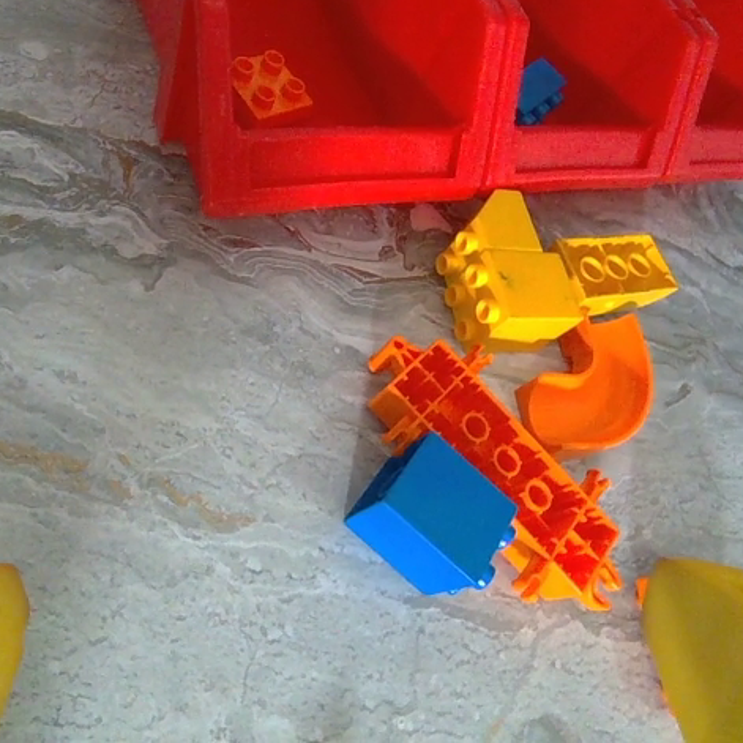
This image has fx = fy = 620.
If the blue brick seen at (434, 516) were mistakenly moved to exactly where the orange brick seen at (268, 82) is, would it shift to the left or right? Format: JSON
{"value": "left"}
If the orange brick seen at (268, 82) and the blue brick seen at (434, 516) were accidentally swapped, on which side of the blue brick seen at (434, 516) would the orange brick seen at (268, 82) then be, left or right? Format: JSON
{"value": "right"}
